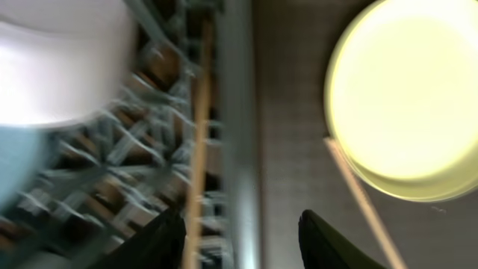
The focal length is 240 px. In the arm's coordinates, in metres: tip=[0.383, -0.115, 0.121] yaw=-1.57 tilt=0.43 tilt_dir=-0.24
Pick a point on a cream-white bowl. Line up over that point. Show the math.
Cream-white bowl: pixel (60, 60)
Spot straight below the gripper: (225, 168)
Error right in the picture ~ -0.081 m
Error up in the picture ~ 0.067 m
Picture right, in the arm's axes = (cos(yaw), sin(yaw)) = (cos(-1.57), sin(-1.57)) = (0.001, -1.000)
Picture up, in the arm's axes = (-sin(yaw), cos(yaw)) = (1.000, 0.001)
Move = error right * picture right + error up * picture up = -0.081 * (0.001, -1.000) + 0.067 * (1.000, 0.001) = (0.067, 0.081) m
Goal = tip + move = (0.383, -0.115) + (0.067, 0.081) = (0.450, -0.034) m
Length of the move = sqrt(0.067**2 + 0.081**2) = 0.105 m
Lined up to begin with (within 0.02 m)? 0.105 >= 0.02, so no
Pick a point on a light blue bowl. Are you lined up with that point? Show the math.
Light blue bowl: pixel (15, 164)
Spot straight below the gripper: (225, 168)
Error right in the picture ~ -0.122 m
Error up in the picture ~ 0.013 m
Picture right, in the arm's axes = (cos(yaw), sin(yaw)) = (cos(-1.57), sin(-1.57)) = (0.001, -1.000)
Picture up, in the arm's axes = (-sin(yaw), cos(yaw)) = (1.000, 0.001)
Move = error right * picture right + error up * picture up = -0.122 * (0.001, -1.000) + 0.013 * (1.000, 0.001) = (0.013, 0.122) m
Goal = tip + move = (0.383, -0.115) + (0.013, 0.122) = (0.396, 0.007) m
Length of the move = sqrt(0.013**2 + 0.122**2) = 0.123 m
Lined up (within 0.02 m)? 0.123 >= 0.02, so no
